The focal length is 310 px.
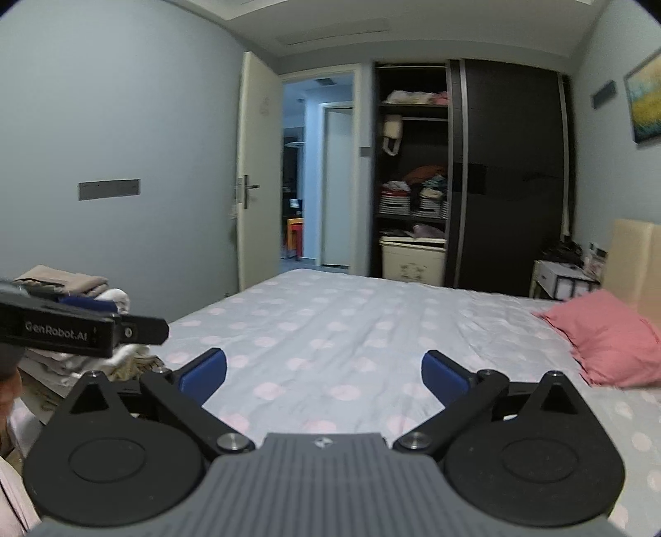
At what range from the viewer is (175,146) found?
171.2cm

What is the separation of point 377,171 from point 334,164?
1.203 meters

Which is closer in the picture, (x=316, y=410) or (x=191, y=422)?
(x=191, y=422)

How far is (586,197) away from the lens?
5.329 feet

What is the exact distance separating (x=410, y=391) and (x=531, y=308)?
96.0cm

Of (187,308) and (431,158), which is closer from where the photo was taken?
(187,308)

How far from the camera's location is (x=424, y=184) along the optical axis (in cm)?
261.4

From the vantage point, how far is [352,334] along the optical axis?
1041mm

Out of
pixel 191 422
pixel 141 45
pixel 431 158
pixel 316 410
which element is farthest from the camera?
pixel 431 158

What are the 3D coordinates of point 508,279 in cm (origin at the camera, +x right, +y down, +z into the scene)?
(139.8, 2.1, 211.7)

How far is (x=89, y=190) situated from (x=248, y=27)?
1.871 metres

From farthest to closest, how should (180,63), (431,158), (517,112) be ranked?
1. (431,158)
2. (517,112)
3. (180,63)

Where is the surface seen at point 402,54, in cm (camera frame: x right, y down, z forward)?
(64.5, -195.6, 214.9)

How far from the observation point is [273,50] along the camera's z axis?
7.895ft

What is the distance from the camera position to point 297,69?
98.24 inches

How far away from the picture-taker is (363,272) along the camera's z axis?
2709 mm

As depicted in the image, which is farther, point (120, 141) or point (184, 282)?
point (184, 282)

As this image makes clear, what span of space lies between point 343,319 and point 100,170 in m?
1.486

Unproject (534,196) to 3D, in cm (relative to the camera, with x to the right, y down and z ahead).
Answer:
(161.5, -63.1, 198.5)

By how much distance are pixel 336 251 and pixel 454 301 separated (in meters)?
2.578

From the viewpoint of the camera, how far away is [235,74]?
80.19 inches

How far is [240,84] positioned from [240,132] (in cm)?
54.3

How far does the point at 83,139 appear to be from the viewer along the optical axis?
1.115 metres
